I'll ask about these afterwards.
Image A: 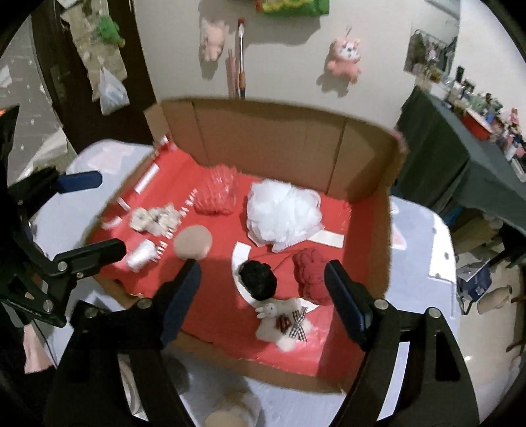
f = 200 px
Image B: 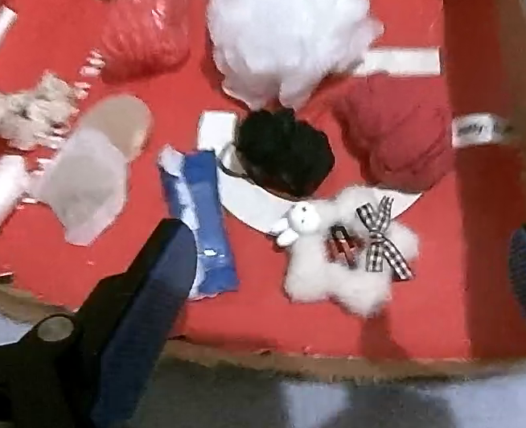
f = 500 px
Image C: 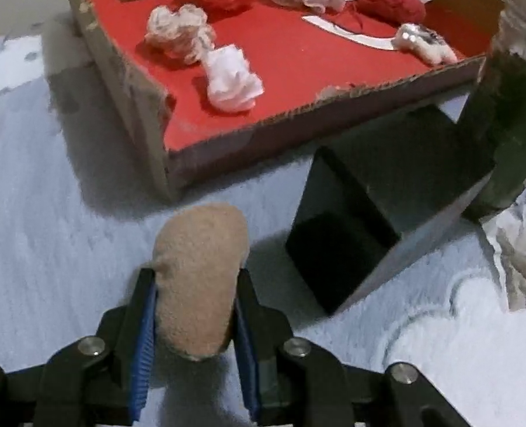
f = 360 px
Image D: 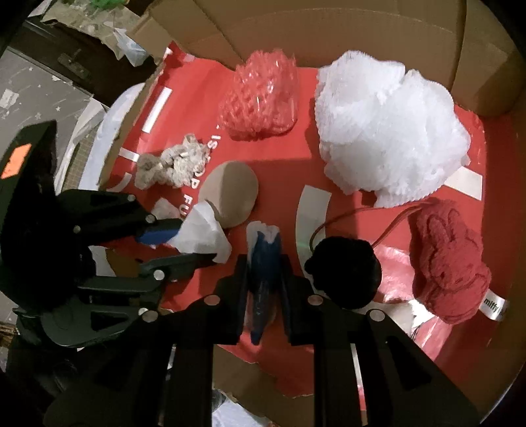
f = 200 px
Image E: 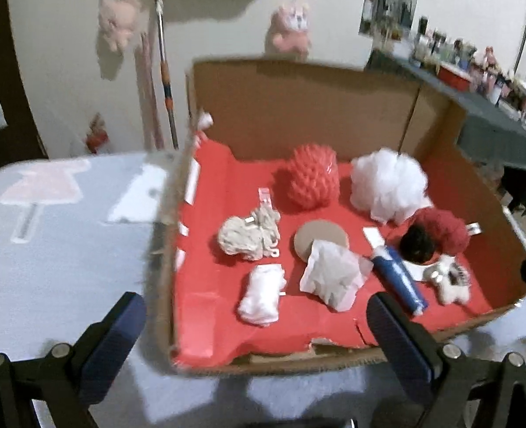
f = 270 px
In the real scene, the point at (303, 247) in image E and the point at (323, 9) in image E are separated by 1.18 meters, point to point.
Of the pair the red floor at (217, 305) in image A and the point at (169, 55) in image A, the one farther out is the point at (169, 55) in image A.
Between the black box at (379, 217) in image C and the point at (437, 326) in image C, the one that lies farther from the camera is the point at (437, 326) in image C.
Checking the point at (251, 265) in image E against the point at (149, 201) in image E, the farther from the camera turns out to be the point at (149, 201) in image E.
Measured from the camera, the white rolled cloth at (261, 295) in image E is 0.20 meters away.
